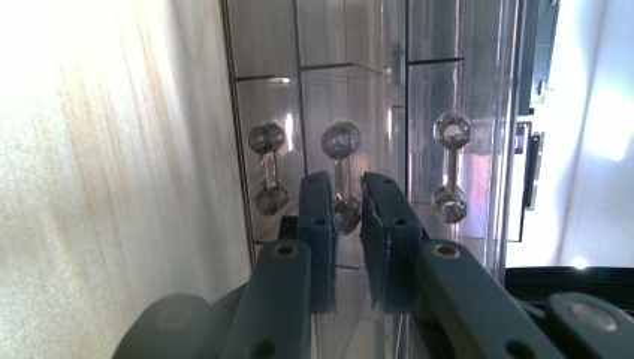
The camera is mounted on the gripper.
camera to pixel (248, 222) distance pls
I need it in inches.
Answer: 5.7
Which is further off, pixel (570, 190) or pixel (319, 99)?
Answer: pixel (570, 190)
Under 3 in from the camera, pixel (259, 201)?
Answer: no
